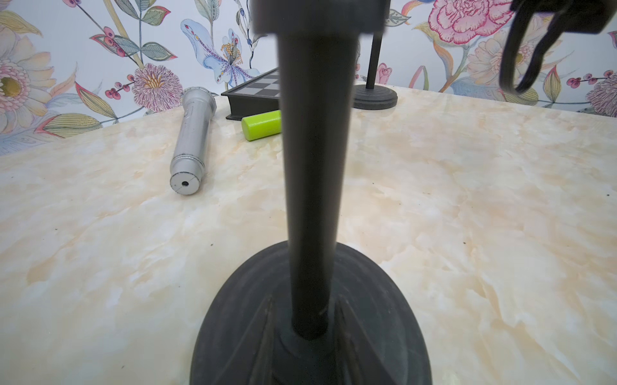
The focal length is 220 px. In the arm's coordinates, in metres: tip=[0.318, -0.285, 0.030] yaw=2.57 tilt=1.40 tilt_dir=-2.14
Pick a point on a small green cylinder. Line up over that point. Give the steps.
Small green cylinder: pixel (260, 126)
Spot straight below the gripper: (305, 345)
Offset right in the image ≈ -0.063 m
Offset up in the image ≈ 0.242 m
Image right, in the arm's axes = (cos(yaw), sin(yaw)) = (cos(2.57), sin(2.57)) = (-0.841, 0.541)
Image up, in the arm's axes = (-sin(yaw), cos(yaw)) = (-0.541, -0.841)
Move = offset right × image right + offset up × image up = -0.063 × (-0.841, 0.541) + 0.242 × (-0.541, -0.841) = (-0.078, -0.238) m
New position = tip + move = (0.318, -0.285) + (-0.078, -0.238) = (0.240, -0.523) m
Distance to move = √((-0.078)² + (-0.238)²) = 0.250 m
Lined up before moving (within 0.02 m)? 0.250 ≥ 0.02, so no
